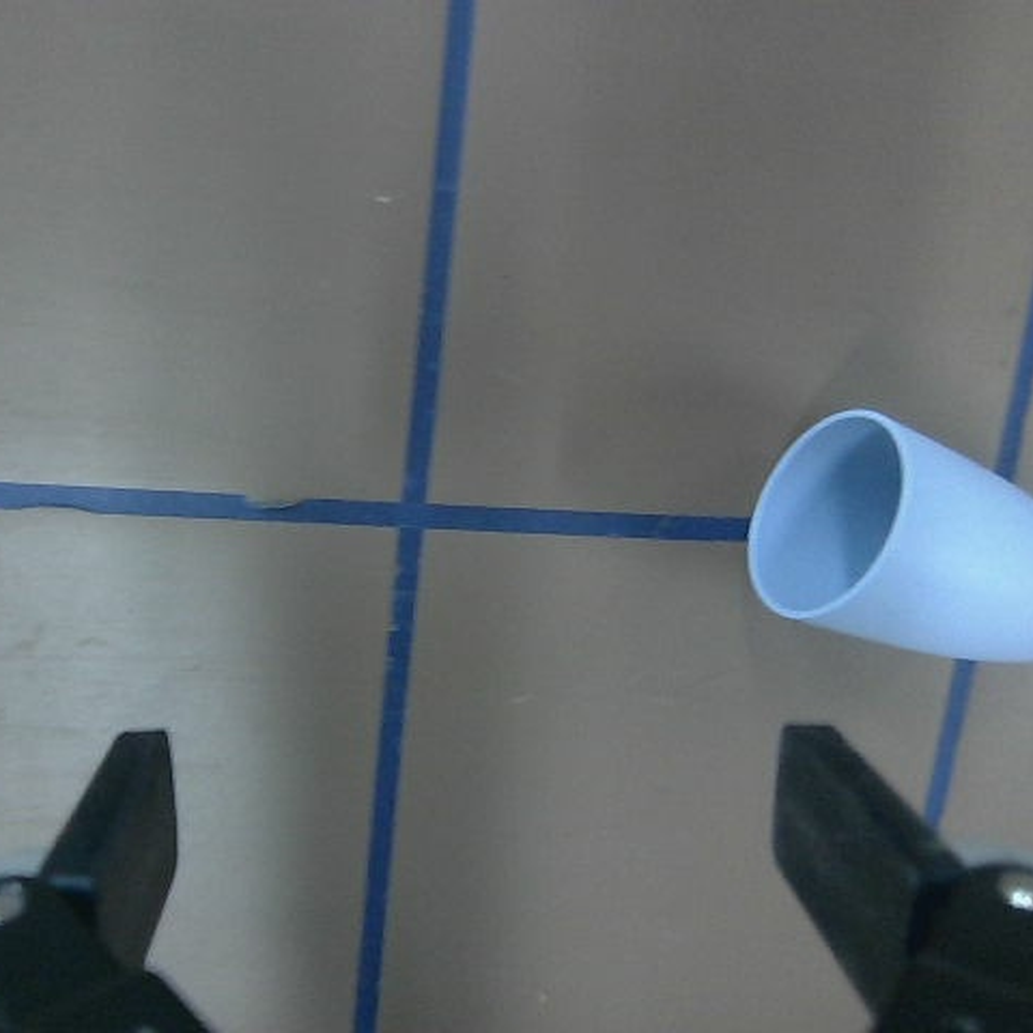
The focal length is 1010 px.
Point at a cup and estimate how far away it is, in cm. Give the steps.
Pixel: (954, 579)
Edges: (895, 643), (944, 449)
Apparent size = √((944 - 895)² + (643 - 449)²) = 200 px
Real size ≈ 6.9 cm
Distance = focal length · real size / apparent size = 1010 · 6.9 / 200 = 34.8 cm
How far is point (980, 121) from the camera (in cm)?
38.0
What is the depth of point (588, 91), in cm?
36.4
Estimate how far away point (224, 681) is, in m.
0.393
